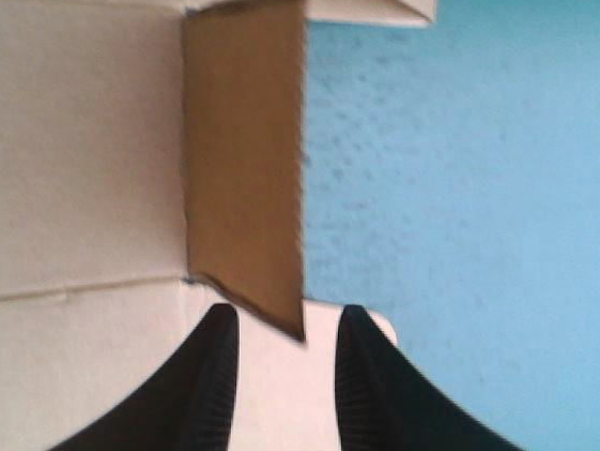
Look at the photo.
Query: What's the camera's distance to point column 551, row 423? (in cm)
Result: approximately 32.8 cm
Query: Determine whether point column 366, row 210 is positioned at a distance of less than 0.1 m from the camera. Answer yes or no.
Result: no
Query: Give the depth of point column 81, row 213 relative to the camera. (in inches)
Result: approximately 7.0 in
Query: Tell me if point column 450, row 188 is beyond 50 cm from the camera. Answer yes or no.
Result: no
